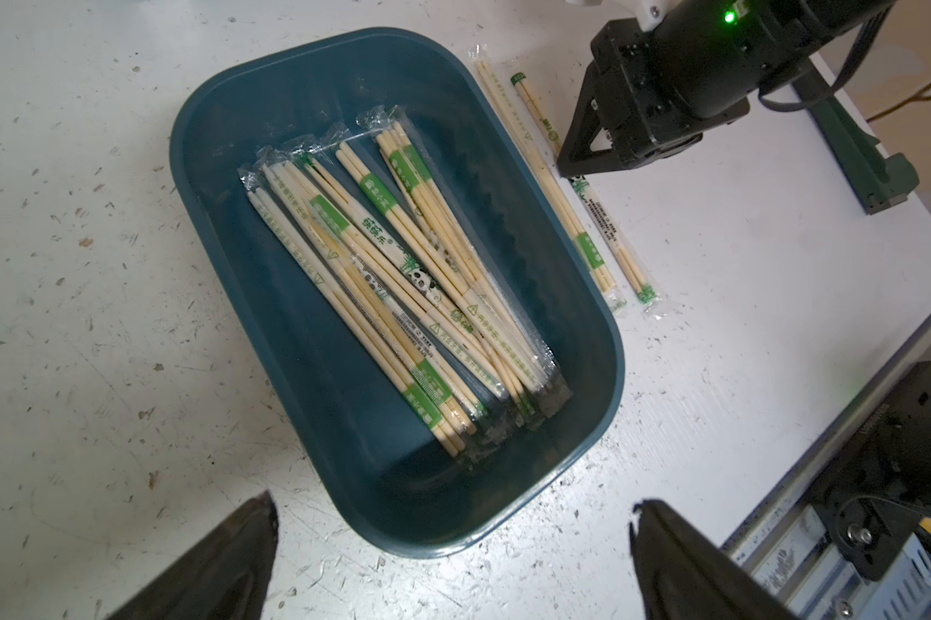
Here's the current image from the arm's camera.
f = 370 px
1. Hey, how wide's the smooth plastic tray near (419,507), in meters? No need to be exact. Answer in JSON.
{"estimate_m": 0.16}
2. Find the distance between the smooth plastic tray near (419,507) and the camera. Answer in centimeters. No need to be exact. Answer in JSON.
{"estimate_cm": 20}
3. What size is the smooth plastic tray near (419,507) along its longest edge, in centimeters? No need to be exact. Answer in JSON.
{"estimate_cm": 24}
